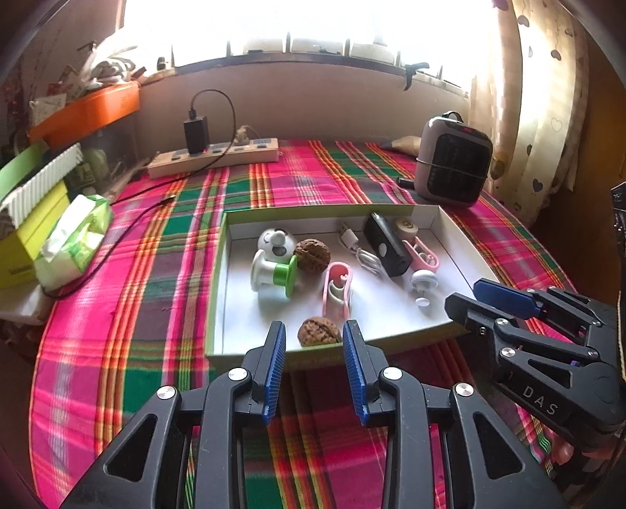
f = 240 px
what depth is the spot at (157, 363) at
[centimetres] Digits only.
14

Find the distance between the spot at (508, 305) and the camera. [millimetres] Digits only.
126

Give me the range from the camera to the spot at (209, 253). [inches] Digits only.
9

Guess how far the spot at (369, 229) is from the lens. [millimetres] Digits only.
240

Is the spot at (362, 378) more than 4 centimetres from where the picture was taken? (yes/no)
yes

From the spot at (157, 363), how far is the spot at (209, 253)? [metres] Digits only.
0.12

